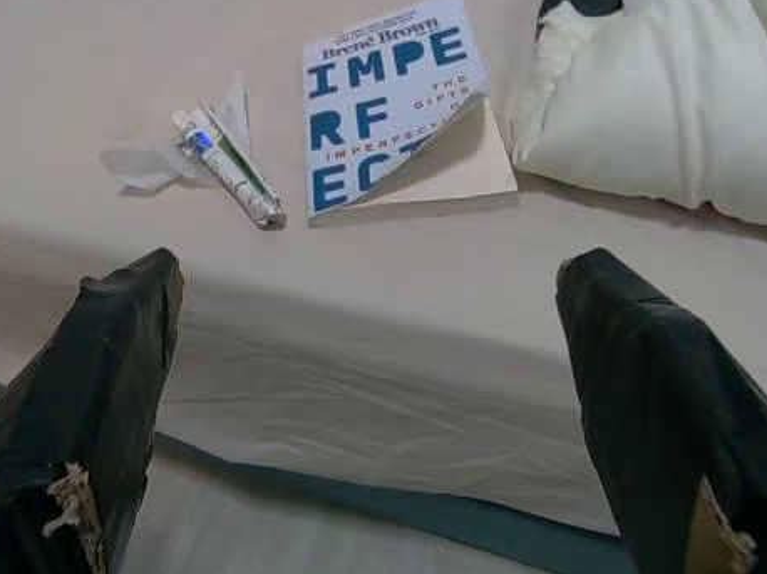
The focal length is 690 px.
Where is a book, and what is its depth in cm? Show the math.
Position in the image: (401, 124)
Edges: (307, 122), (487, 91)
Apparent span = √((487 - 307)² + (122 - 91)²) = 183 px
Real span ≈ 13.2 cm
Depth = focal length · real span / apparent span = 690 · 13.2 / 183 = 49.8 cm
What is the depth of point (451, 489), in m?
0.49
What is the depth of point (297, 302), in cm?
44.0
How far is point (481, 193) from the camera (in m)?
0.45
